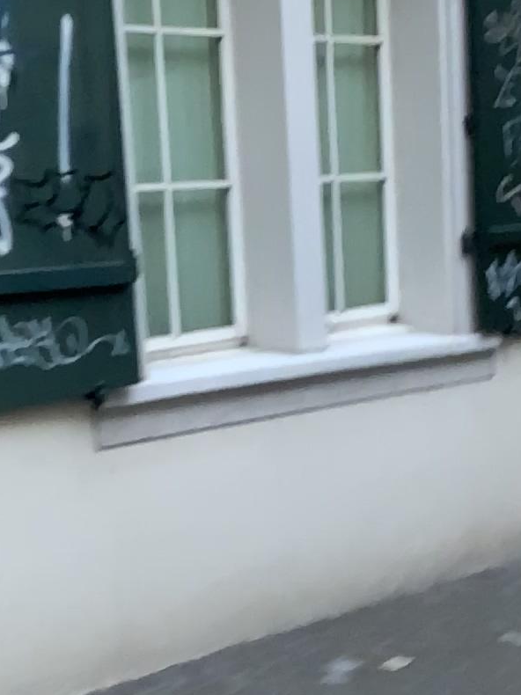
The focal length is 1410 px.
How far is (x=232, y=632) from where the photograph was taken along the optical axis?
177 inches

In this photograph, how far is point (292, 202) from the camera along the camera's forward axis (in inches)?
184

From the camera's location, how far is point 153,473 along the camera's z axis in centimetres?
425

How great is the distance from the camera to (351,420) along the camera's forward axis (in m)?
4.92

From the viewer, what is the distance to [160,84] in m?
4.70

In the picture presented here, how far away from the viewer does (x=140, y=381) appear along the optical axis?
4.20 meters

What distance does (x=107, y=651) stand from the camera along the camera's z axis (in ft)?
13.5

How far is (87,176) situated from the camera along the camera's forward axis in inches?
154
